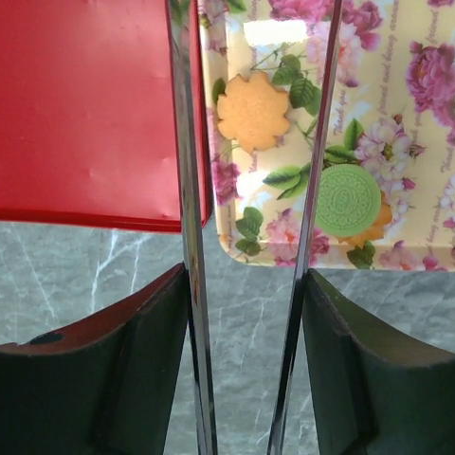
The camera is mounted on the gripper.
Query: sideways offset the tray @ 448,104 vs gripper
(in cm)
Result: It comes to 11.2cm right.
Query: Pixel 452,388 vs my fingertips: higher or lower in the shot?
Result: Pixel 452,388 is lower in the shot.
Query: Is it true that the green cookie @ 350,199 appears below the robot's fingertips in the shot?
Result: No.
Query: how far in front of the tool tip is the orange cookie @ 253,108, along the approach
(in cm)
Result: About 10.5cm.
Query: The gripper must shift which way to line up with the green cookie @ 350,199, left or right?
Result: Should be right.
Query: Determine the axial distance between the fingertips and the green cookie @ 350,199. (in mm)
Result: Around 75mm forward.
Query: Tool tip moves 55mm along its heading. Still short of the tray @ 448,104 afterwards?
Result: yes
